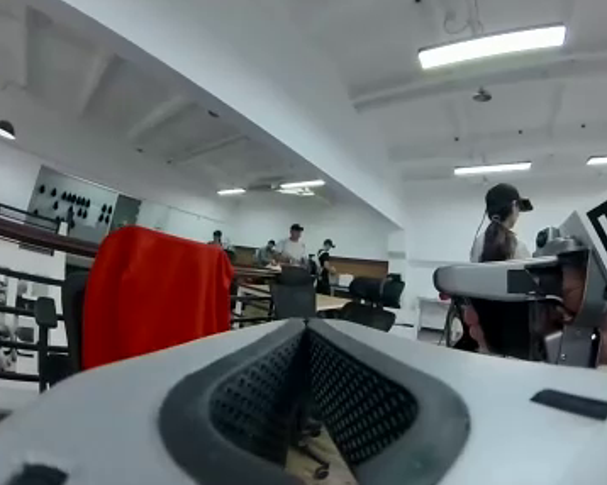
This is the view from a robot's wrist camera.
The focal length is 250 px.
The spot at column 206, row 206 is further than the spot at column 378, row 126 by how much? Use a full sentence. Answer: From the camera, the spot at column 206, row 206 is more distant than the spot at column 378, row 126 by 313 centimeters.
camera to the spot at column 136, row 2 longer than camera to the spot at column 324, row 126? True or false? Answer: false
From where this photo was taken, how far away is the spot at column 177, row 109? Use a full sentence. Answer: The depth of the spot at column 177, row 109 is 438 centimeters.
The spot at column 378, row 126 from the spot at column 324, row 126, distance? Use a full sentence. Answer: The straight-line distance between the spot at column 378, row 126 and the spot at column 324, row 126 is 174 centimeters.
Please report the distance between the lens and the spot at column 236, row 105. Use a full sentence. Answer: The spot at column 236, row 105 lies at roughly 185 centimeters from the camera.
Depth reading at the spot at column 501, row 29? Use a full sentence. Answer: From the look of it, the spot at column 501, row 29 is 184 centimeters from the camera.
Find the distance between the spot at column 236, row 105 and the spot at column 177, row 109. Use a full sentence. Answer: The distance of the spot at column 236, row 105 from the spot at column 177, row 109 is about 359 centimeters.
